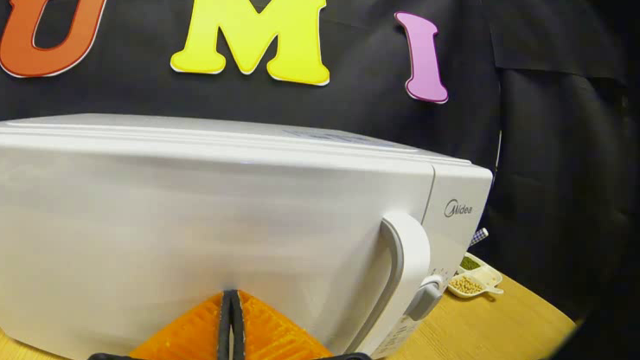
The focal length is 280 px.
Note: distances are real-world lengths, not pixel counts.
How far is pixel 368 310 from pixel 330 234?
0.259 ft

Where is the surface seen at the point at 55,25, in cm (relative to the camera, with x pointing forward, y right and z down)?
(28.0, -50.9, -37.8)

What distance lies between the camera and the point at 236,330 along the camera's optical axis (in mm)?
94

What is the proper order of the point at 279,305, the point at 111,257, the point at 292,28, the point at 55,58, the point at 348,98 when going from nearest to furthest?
the point at 111,257 → the point at 279,305 → the point at 55,58 → the point at 292,28 → the point at 348,98

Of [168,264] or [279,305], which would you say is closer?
[168,264]

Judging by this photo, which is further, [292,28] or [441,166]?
[292,28]

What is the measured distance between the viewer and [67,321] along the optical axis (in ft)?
0.30

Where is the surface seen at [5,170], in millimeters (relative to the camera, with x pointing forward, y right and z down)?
(62, -138, -3)

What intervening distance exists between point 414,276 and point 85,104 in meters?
0.59

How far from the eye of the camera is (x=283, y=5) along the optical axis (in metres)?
0.51

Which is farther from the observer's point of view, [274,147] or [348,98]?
[348,98]

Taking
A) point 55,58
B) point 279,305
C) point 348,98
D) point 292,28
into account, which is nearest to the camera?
point 279,305

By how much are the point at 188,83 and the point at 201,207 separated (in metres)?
0.47

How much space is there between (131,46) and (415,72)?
67.8 cm

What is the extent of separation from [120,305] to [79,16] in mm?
627

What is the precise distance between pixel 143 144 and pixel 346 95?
1.886 feet

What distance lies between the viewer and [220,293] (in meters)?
0.12

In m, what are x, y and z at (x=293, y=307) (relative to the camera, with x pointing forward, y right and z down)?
(0.141, -0.010, 0.082)

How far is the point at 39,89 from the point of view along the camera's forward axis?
301 mm

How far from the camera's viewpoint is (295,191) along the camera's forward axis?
0.395 ft

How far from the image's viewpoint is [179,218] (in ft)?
0.34

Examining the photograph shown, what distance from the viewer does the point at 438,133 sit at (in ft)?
2.40

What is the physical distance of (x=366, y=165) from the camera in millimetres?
132
